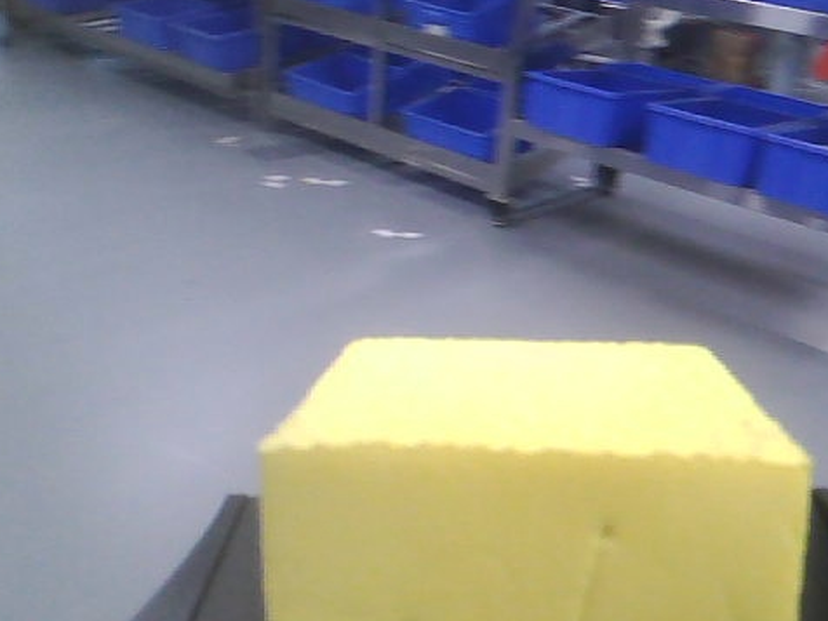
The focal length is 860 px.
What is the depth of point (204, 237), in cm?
259.6
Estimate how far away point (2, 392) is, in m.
1.797
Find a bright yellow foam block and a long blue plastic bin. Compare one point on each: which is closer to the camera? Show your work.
Bright yellow foam block: pixel (534, 543), depth ~ 8.3 cm
Long blue plastic bin: pixel (705, 136), depth ~ 240.8 cm
Depths: 8.3 < 240.8
Closer to the camera: bright yellow foam block
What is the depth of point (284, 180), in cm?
311.5
